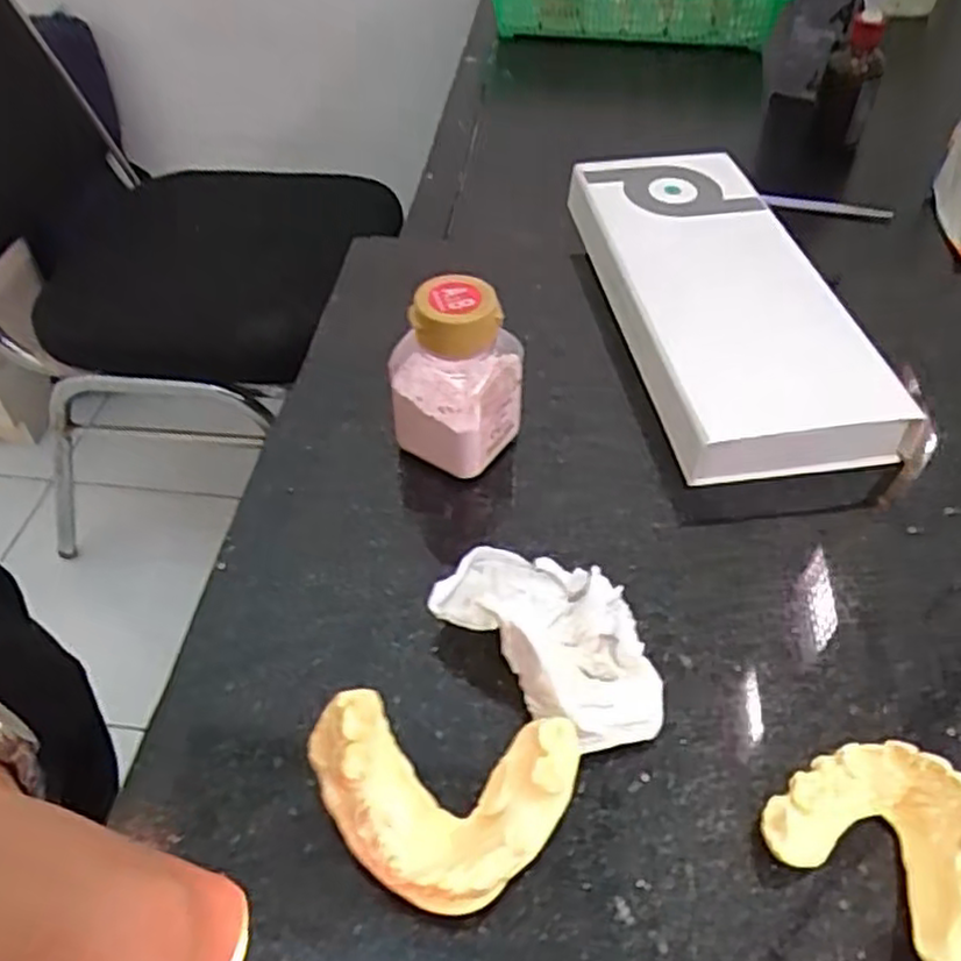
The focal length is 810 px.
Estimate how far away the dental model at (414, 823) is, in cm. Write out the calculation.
Edges: (308, 760), (581, 760)
True span ≈ 7.6 cm
Span in the image = 581 - 308 = 273 px
Depth = focal length · true span / span in the image = 810 · 7.6 / 273 = 22.5 cm
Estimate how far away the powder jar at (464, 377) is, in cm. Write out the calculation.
Edges: (458, 273), (451, 476)
True span ≈ 7.8 cm
Span in the image = √((458 - 451)² + (476 - 273)²) = 203 px
Depth = focal length · true span / span in the image = 810 · 7.8 / 203 = 31.1 cm
